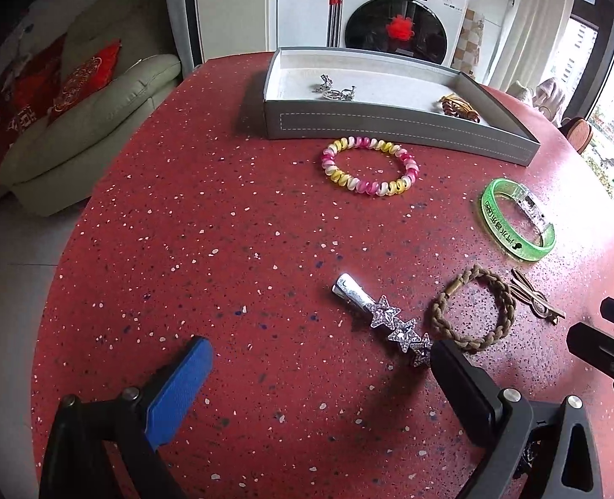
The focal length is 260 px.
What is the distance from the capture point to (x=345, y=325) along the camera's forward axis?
0.398 ft

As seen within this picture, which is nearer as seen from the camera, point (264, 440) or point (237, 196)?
point (264, 440)

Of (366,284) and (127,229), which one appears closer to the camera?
(366,284)

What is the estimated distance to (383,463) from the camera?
8.3 centimetres

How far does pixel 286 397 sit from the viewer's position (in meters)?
0.10

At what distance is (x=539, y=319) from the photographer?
11.7 centimetres

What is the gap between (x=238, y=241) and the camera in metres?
0.15

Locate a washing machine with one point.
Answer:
(397,22)

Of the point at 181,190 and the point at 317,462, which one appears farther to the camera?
the point at 181,190

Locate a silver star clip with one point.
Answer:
(385, 315)

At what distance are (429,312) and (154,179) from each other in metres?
0.22

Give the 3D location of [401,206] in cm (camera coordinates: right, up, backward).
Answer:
(6.2, 3.0, -16.4)

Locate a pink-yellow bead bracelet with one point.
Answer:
(370,166)

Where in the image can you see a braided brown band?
(471, 308)

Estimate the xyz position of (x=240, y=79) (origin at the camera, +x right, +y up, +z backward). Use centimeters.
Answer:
(-9.5, 23.7, -29.9)

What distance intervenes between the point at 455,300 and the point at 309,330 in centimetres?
8.3

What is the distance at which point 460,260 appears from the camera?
0.465 feet

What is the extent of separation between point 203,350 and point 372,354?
0.08 metres

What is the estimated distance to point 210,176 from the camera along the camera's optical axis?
18.1 cm

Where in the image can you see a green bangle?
(518, 220)

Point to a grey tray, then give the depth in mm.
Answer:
(385, 123), 189 mm

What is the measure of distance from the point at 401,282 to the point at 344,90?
0.21 meters

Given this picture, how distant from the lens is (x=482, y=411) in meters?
0.06
